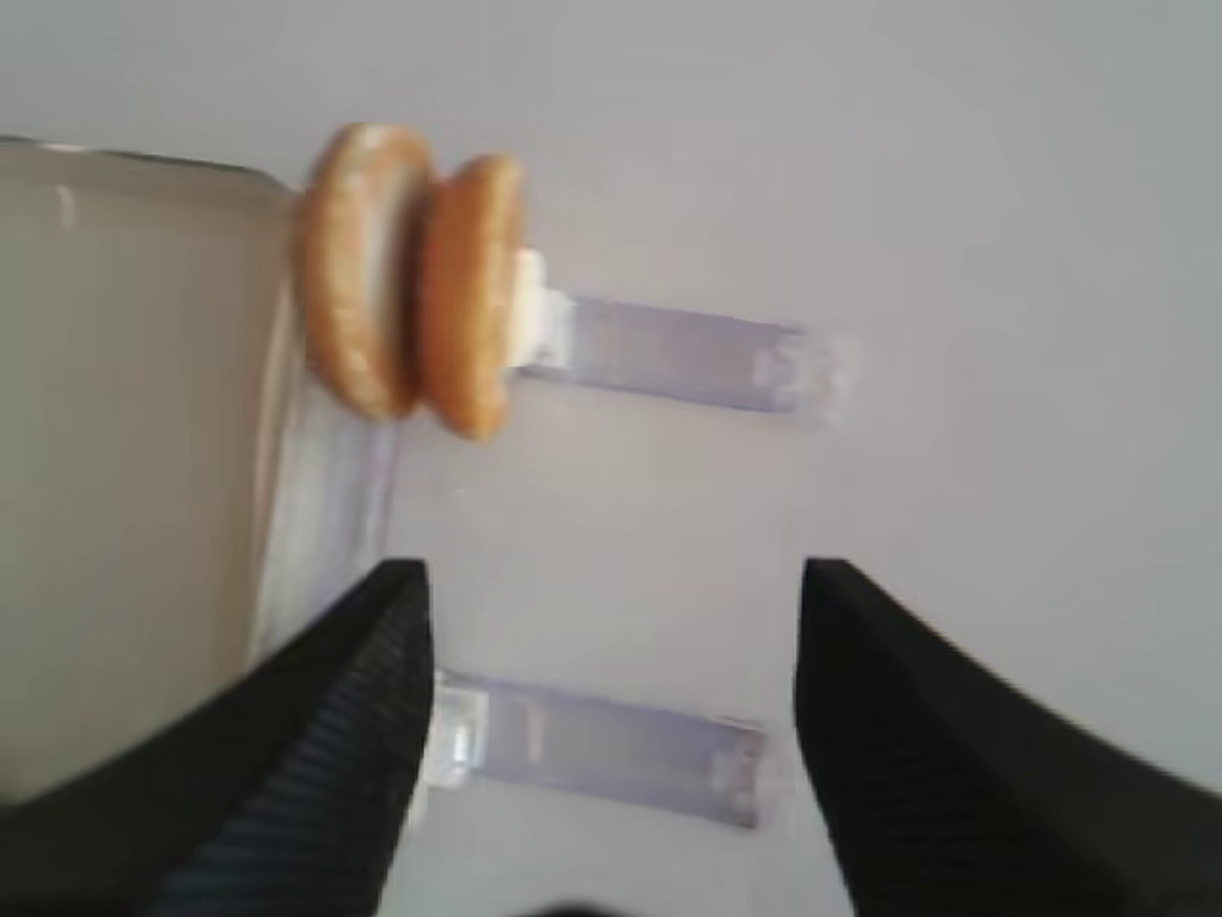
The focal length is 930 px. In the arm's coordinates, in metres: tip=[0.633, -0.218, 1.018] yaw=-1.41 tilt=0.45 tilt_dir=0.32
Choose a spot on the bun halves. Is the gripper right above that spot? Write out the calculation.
Bun halves: pixel (411, 277)
Spot straight below the gripper: (655, 538)
Offset right in the image ≈ -0.074 m
Offset up in the image ≈ 0.083 m
Image right, in the arm's axes = (cos(yaw), sin(yaw)) = (cos(-1.41), sin(-1.41)) = (0.160, -0.987)
Image up, in the arm's axes = (-sin(yaw), cos(yaw)) = (0.987, 0.160)
Move = offset right * image right + offset up * image up = -0.074 * (0.160, -0.987) + 0.083 * (0.987, 0.160) = (0.070, 0.086) m
Target = tip + move = (0.633, -0.218) + (0.070, 0.086) = (0.703, -0.132) m
Distance to move = sqrt(0.070^2 + 0.086^2) = 0.111 m
Lined up (within 0.02 m)? 0.111 >= 0.02, so no
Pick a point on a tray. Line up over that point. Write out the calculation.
Tray: pixel (115, 480)
Spot straight below the gripper: (655, 538)
Offset right in the image ≈ -0.205 m
Offset up in the image ≈ 0.020 m
Image right, in the arm's axes = (cos(yaw), sin(yaw)) = (cos(-1.41), sin(-1.41)) = (0.160, -0.987)
Image up, in the arm's axes = (-sin(yaw), cos(yaw)) = (0.987, 0.160)
Move = offset right * image right + offset up * image up = -0.205 * (0.160, -0.987) + 0.020 * (0.987, 0.160) = (-0.013, 0.206) m
Target = tip + move = (0.633, -0.218) + (-0.013, 0.206) = (0.620, -0.012) m
Distance to move = sqrt((-0.013)^2 + 0.206^2) = 0.206 m
Lined up to begin with (within 0.02 m)? 0.206 >= 0.02, so no
